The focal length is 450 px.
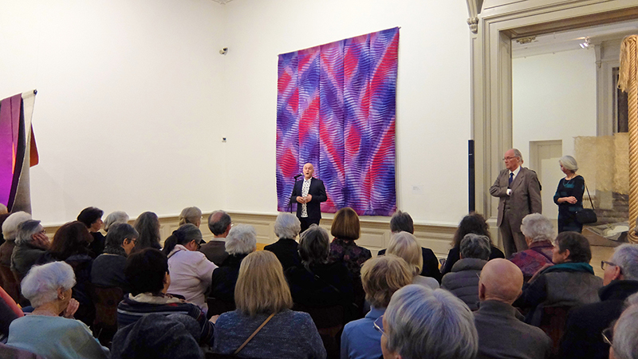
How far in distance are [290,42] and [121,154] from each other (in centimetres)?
345

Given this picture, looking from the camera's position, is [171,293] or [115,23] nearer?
[171,293]

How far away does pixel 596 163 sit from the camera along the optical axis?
9.68 metres

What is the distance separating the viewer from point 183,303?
7.09ft

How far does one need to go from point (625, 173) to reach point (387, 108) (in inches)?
232

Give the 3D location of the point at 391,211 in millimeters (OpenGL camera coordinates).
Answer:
(1070, -479, -6723)

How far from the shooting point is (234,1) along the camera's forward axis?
350 inches

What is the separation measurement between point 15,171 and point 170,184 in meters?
3.06

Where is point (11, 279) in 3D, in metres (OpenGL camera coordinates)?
(-2.54, -0.83, -3.75)

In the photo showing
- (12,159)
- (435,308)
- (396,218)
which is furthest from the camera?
(12,159)

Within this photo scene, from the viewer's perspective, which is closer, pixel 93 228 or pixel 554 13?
pixel 93 228

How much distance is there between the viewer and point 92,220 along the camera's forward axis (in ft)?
13.8

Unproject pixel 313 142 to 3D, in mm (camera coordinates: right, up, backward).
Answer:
(-101, 626, -7656)

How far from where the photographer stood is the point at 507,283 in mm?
1830

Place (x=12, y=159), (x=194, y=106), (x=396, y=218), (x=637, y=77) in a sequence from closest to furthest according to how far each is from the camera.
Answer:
(x=396, y=218), (x=12, y=159), (x=637, y=77), (x=194, y=106)

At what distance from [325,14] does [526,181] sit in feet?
13.9

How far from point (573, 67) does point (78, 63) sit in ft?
32.9

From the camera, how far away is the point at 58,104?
6.70 metres

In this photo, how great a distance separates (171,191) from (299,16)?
384cm

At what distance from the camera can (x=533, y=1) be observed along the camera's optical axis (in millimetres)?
5477

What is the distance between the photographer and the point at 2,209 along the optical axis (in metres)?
4.71

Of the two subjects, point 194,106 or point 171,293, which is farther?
point 194,106

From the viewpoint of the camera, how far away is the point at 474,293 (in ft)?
8.66
